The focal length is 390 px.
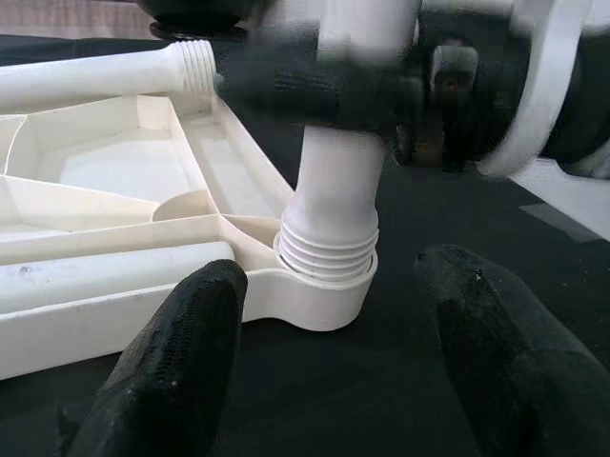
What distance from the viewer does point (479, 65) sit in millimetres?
116

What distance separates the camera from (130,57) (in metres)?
0.359

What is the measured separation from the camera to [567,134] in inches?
4.89

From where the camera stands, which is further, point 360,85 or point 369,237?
point 369,237

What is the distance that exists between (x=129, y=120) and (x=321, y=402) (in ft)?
1.051

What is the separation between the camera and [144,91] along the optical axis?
368 millimetres

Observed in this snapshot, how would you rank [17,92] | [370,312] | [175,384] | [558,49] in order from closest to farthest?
[175,384] < [558,49] < [370,312] < [17,92]

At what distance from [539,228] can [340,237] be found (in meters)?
0.245

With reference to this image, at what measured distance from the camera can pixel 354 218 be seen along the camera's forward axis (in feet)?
0.581

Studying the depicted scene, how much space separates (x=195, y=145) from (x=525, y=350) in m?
0.352

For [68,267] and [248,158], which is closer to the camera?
[68,267]

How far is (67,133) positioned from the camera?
330 mm

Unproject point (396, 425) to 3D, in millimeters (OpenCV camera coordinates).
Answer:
(39, 86, 169)

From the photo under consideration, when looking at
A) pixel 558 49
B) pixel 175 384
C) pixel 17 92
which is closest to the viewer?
pixel 175 384

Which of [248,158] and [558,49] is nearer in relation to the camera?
[558,49]

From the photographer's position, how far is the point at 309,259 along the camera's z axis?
0.605ft

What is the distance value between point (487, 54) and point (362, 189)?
0.072m

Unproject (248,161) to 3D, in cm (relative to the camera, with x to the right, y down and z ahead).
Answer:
(-5.1, -5.9, 33.4)

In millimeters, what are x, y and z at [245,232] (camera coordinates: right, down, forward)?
(-36, 2, 223)

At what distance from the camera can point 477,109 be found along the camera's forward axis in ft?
0.399

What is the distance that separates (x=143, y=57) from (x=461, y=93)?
33.7cm

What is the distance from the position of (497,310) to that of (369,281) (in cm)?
13.1

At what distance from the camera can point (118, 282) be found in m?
0.182
